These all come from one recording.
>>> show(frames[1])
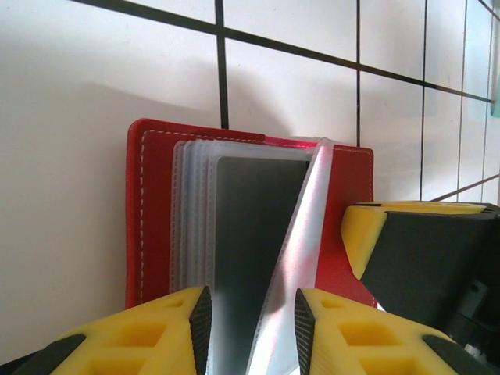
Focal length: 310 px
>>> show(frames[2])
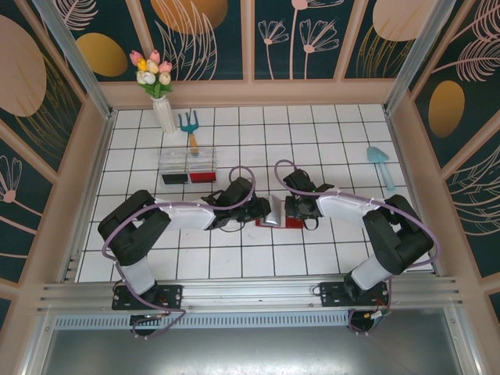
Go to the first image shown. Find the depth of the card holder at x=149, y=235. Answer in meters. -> 0.097 metres
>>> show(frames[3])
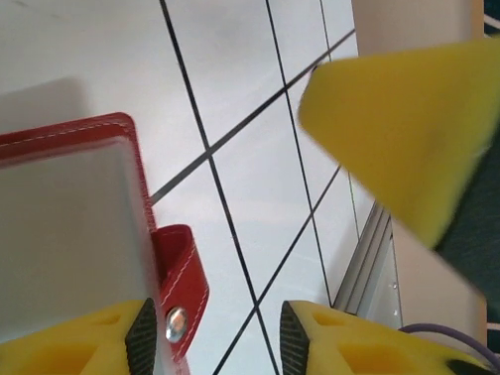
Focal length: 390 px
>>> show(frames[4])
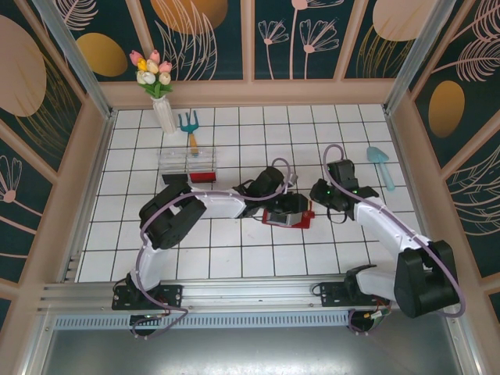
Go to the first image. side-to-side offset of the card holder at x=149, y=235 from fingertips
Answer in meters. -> 0.032 metres to the left
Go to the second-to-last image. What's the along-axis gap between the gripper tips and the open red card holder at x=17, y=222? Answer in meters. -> 0.018 metres
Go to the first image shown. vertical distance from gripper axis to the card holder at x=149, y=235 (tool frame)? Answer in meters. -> 0.016 metres up
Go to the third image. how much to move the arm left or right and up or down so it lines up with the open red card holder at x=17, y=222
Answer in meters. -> 0.053 metres to the left / 0.015 metres up
